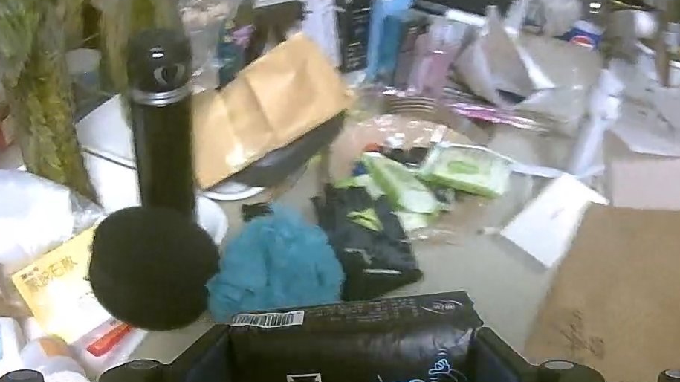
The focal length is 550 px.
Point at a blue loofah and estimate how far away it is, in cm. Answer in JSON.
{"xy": [281, 264], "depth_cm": 45.9}
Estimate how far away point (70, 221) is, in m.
0.518
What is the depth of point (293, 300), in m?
0.456
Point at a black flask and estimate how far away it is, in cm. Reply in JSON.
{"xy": [157, 56], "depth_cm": 44.8}
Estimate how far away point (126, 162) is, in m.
0.680
